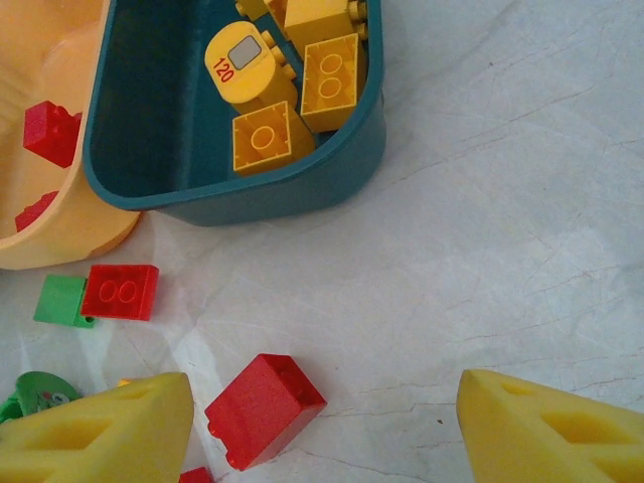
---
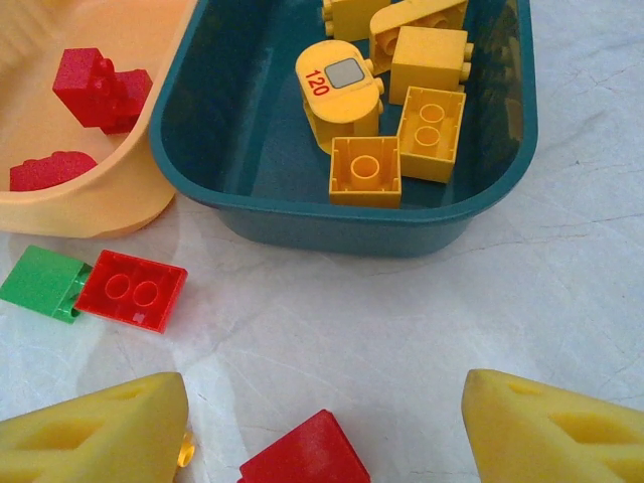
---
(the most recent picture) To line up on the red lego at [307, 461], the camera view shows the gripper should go down.
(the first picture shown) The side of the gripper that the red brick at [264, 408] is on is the left.
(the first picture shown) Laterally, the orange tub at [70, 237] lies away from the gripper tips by 15 centimeters left.
